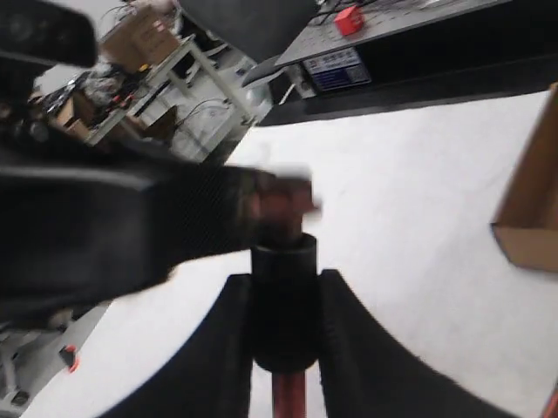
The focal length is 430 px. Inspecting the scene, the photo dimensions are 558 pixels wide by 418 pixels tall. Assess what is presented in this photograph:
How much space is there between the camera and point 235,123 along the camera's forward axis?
1582 mm

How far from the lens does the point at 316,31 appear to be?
0.653m

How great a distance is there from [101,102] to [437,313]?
1330 mm

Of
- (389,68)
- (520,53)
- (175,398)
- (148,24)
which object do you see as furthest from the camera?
(148,24)

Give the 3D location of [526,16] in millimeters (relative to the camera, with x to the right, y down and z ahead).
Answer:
(247, -177, 436)

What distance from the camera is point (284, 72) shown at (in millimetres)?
667

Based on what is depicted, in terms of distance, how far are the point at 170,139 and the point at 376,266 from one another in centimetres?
130.3

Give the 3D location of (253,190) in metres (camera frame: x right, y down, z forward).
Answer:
(-0.007, 0.000, 0.106)

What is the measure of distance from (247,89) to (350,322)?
0.957m

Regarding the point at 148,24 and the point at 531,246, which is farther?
the point at 148,24

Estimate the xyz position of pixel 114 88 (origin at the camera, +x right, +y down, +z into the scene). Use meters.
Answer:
(-0.541, -0.331, 1.394)

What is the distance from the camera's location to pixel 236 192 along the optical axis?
4.14 inches

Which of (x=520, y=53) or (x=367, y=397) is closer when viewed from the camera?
(x=367, y=397)

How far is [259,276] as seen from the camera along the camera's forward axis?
10.8 cm

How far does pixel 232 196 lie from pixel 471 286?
0.886ft

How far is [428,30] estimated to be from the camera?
0.498 metres

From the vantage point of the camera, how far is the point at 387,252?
0.378m

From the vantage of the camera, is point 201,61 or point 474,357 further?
point 201,61

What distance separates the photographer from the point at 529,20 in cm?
43.8

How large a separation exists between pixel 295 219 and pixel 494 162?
0.328 m

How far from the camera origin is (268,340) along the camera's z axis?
0.108m

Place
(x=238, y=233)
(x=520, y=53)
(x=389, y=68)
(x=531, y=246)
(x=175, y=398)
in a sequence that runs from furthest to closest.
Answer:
1. (x=389, y=68)
2. (x=520, y=53)
3. (x=531, y=246)
4. (x=238, y=233)
5. (x=175, y=398)

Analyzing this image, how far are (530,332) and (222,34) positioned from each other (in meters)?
0.950
